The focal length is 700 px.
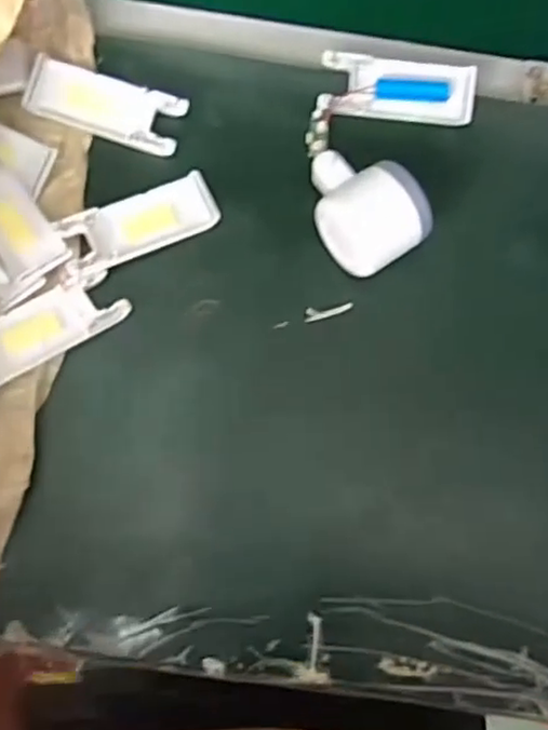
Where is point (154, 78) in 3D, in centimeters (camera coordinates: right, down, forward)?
(-8.4, -20.1, 48.4)

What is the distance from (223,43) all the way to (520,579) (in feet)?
1.359

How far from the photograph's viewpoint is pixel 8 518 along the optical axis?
41.6 centimetres

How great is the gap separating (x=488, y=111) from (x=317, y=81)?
12.1 cm

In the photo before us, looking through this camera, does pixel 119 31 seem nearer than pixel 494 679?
No

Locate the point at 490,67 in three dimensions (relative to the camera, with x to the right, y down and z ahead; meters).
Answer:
(0.159, -0.219, 0.513)

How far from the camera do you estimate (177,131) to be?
0.477 metres

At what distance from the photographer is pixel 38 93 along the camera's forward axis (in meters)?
0.459

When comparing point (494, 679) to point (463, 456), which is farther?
point (463, 456)

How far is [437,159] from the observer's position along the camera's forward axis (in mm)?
481

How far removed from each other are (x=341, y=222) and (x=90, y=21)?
228mm

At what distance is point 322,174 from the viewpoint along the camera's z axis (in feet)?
1.494

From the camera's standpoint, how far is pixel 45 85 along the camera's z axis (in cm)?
46.0

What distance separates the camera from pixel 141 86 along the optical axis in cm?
47.1

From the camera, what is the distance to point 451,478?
0.474m

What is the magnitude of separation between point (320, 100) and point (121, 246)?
0.564 feet

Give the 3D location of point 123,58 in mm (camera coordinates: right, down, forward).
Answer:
(-106, -216, 484)

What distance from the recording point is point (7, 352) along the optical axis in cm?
42.8

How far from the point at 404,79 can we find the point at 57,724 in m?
0.453

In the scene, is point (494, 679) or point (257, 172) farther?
point (257, 172)

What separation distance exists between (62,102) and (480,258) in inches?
11.86
